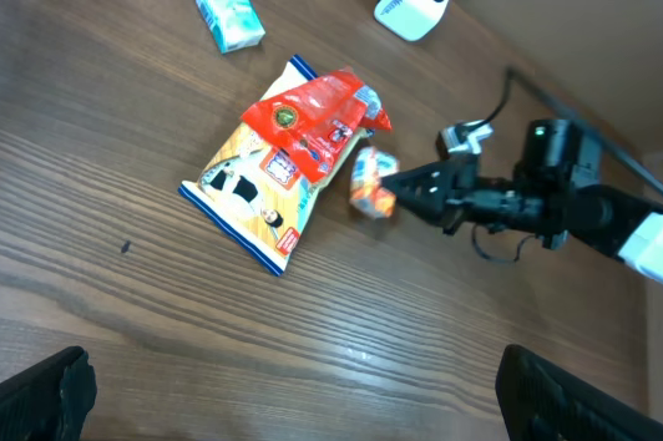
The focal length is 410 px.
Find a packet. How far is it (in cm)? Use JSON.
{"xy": [252, 191], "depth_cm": 41.1}
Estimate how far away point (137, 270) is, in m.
0.38
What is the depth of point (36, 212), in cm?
35.1
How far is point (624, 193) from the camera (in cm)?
36.4
